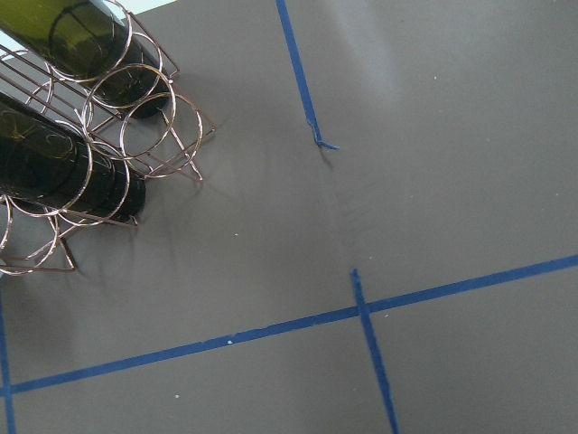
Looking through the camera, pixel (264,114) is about forty-five centimetres away.
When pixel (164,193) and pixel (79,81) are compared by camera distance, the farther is pixel (164,193).
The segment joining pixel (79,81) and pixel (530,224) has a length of forty-three centimetres.
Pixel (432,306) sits forty centimetres from the camera.
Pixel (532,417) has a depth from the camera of thirty-seven centimetres.
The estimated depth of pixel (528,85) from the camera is forty-one centimetres.
